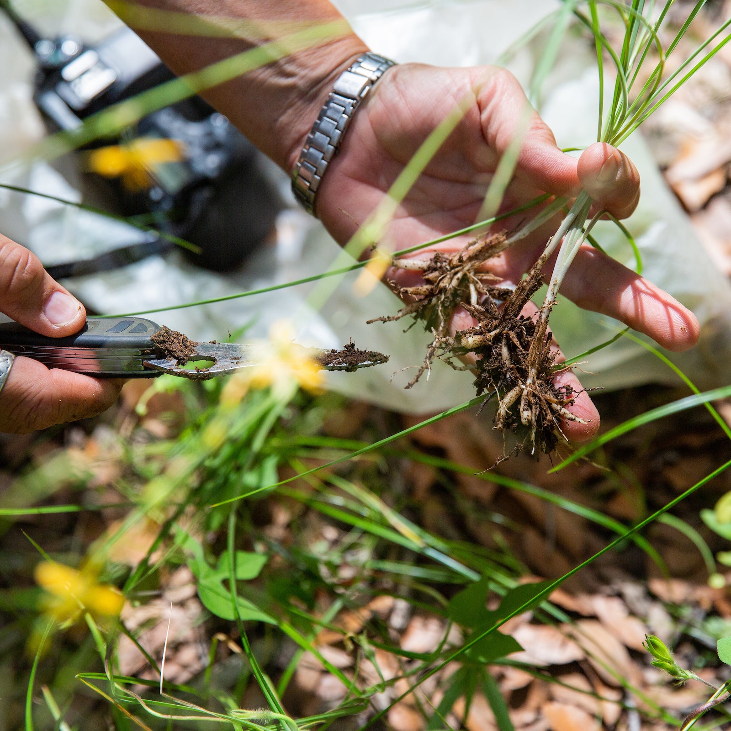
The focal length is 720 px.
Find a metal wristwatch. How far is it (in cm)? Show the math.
Pixel: (333, 126)
Edge pixels: (296, 198), (373, 54)
Size in pixels = √((373 - 296)² + (198 - 54)²) = 163 px
Real size ≈ 6.1 cm
Distance = focal length · real size / size in pixels = 720 · 6.1 / 163 = 26.9 cm
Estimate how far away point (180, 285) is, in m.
0.349
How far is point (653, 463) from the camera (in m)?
0.317
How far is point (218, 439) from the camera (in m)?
0.287
